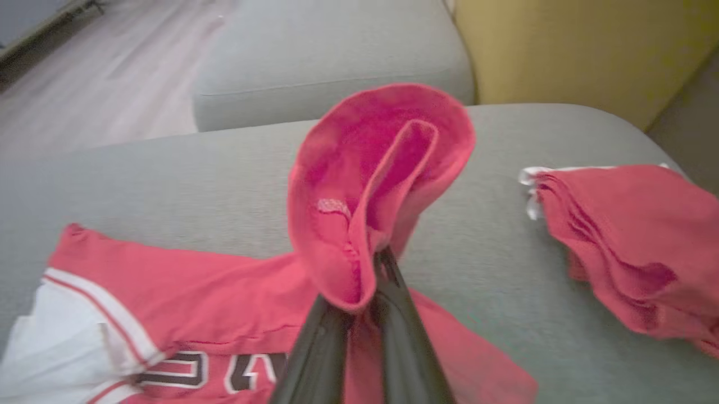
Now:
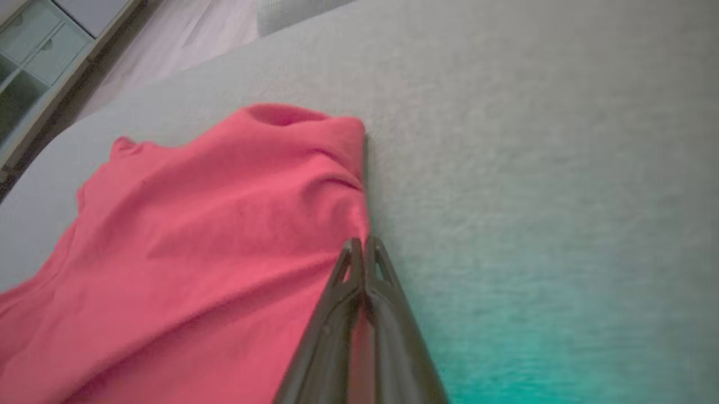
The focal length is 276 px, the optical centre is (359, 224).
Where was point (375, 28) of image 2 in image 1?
[268, 181]
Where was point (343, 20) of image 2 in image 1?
[250, 164]
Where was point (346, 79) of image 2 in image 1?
[243, 217]
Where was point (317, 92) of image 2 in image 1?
[223, 222]
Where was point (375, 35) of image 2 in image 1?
[266, 187]
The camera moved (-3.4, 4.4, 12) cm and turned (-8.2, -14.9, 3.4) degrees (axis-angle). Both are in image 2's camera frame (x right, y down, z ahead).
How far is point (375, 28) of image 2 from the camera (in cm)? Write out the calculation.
Same point in image 1: (268, 181)
Lens distortion: small
Without the rotation = (268, 181) rotated by (8.2, 14.9, -3.4) degrees = (338, 146)
Parallax in y = 146 - 28 = 118 px
Pixels from centre = 146 - 224 = -78 px
Depth = (focal length * move down - pixels from centre * move ahead) / parallax = (276 * 4.4 - (-78) * 12) / 118 = (1214.4 - (-936)) / 118 = 2150.4 / 118 = 18.2 cm
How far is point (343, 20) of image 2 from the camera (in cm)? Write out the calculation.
Same point in image 1: (250, 164)
Lens distortion: small
Without the rotation = (250, 164) rotated by (8.2, 14.9, -3.4) degrees = (320, 131)
Parallax in y = 131 - 20 = 111 px
Pixels from centre = 131 - 224 = -93 px
Depth = (focal length * move down - pixels from centre * move ahead) / parallax = (276 * 4.4 - (-93) * 12) / 111 = (1214.4 - (-1116)) / 111 = 2330.4 / 111 = 21.0 cm
